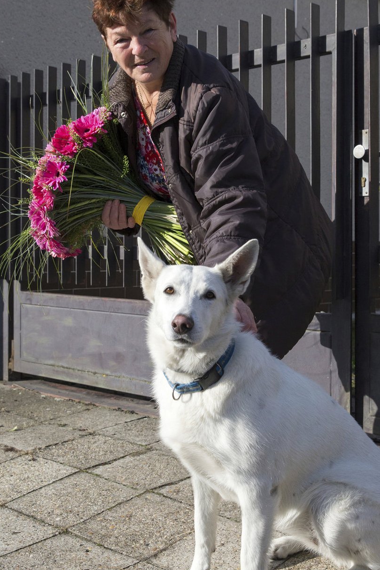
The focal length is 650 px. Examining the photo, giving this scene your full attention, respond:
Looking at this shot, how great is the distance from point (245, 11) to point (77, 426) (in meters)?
6.43

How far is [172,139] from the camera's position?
9.86ft

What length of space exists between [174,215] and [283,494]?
159 cm

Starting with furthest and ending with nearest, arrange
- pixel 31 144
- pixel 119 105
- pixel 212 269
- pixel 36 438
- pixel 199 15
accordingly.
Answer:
pixel 199 15
pixel 31 144
pixel 36 438
pixel 119 105
pixel 212 269

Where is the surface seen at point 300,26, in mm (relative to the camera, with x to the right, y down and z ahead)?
(1605, -3761, 9281)

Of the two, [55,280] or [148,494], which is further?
[55,280]

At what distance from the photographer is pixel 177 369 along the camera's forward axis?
242cm

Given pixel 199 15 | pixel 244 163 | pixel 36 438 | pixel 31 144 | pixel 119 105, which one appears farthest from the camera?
pixel 199 15

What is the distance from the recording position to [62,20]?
6810 mm

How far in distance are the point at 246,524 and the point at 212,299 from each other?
78 cm

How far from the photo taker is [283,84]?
895 cm

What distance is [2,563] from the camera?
272 cm

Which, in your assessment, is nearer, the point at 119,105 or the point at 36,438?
the point at 119,105

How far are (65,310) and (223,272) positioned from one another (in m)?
3.55

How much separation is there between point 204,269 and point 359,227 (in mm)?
2010

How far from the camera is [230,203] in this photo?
2742 millimetres

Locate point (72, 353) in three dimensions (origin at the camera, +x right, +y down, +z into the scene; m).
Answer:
(-1.02, 0.59, 5.68)

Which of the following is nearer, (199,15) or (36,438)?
(36,438)

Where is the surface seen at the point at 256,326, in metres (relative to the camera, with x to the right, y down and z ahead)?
(0.31, 0.19, 3.00)

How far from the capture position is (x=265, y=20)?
172 inches

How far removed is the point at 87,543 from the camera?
2.87 meters

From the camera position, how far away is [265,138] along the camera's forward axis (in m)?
3.12

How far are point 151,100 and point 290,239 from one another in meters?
0.98
